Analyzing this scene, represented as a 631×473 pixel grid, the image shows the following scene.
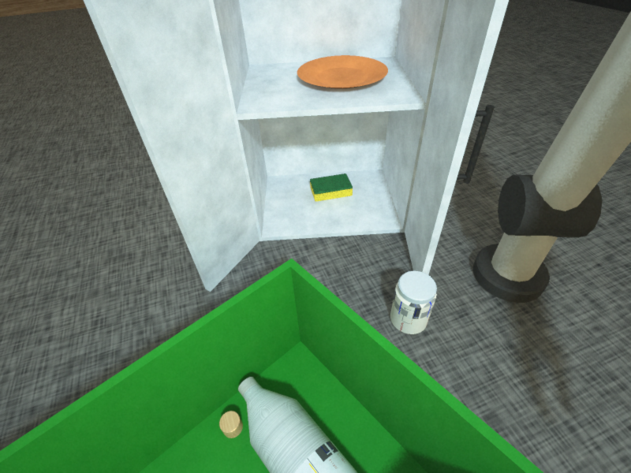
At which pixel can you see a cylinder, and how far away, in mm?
[231, 424], 539 mm

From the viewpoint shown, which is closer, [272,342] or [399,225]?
[272,342]

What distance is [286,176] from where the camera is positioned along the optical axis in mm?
1050

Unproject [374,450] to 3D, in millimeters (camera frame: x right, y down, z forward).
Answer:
(90, 326, 530)

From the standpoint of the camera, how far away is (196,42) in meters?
0.522

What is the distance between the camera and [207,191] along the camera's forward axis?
2.125ft

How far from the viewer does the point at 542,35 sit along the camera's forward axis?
199.5 cm

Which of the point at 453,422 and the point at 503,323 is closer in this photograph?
the point at 453,422

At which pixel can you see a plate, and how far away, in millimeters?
[342, 71], 768 millimeters

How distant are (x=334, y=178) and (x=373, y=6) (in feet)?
1.349

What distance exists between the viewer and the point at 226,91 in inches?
23.96

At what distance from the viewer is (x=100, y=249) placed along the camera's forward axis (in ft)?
2.862

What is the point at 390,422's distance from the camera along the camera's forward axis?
51.8cm

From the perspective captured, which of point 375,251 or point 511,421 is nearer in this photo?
point 511,421

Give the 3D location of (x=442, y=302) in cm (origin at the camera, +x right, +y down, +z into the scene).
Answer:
(26.2, 13.6, 72.1)

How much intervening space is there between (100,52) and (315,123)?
6.228 ft

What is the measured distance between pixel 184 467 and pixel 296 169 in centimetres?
77.0

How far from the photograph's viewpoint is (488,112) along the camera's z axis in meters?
0.494

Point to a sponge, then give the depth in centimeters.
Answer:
[330, 187], 95.1 centimeters

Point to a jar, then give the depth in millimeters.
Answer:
(413,302), 601 millimeters

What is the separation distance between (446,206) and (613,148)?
8.93 inches
